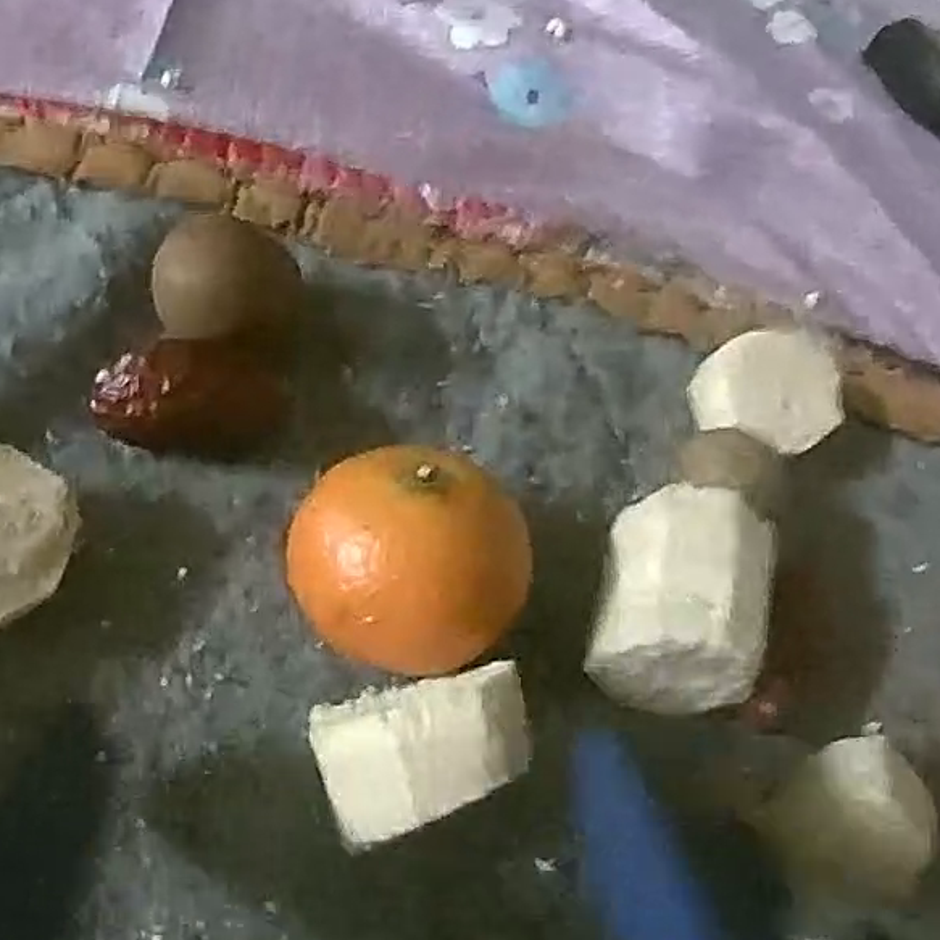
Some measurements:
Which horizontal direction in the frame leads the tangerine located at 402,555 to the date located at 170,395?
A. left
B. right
A.
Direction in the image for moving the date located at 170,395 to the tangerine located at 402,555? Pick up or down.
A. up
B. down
B.
